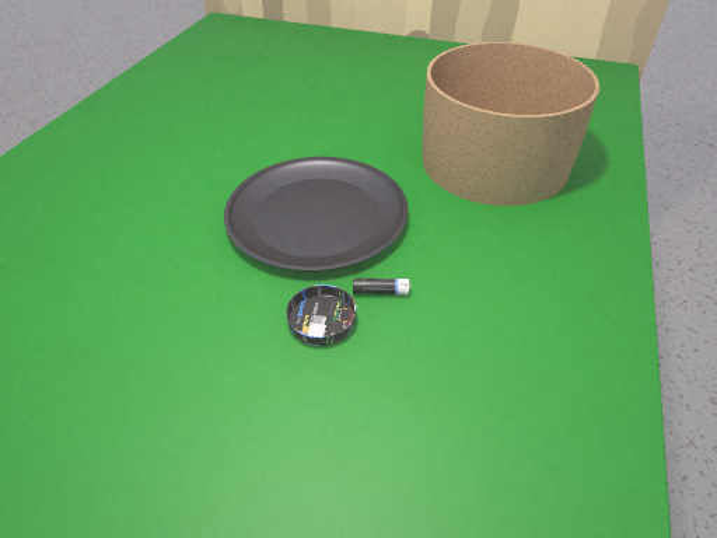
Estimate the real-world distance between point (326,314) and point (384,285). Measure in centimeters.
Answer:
6 cm
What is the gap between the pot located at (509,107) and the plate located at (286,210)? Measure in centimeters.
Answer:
5 cm
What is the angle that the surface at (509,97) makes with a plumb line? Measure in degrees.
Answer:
2 deg
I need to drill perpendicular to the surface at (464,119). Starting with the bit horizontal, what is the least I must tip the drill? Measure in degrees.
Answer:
0 deg
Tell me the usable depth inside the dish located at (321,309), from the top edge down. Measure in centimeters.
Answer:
1 cm
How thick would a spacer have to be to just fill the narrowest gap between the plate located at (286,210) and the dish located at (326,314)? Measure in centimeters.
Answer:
2 cm
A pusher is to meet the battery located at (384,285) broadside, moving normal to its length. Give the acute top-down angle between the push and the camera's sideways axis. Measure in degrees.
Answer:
89 deg
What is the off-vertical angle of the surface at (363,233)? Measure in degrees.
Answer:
89 deg
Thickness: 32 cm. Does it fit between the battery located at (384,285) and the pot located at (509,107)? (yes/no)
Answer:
no
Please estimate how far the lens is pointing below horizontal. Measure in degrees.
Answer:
44 deg
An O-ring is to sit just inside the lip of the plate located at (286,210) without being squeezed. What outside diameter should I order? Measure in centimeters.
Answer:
18 cm
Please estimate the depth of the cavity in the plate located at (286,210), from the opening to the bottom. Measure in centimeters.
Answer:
1 cm
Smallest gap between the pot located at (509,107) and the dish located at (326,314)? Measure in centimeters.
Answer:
19 cm
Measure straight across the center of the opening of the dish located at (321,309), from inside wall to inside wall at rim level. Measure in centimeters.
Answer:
6 cm
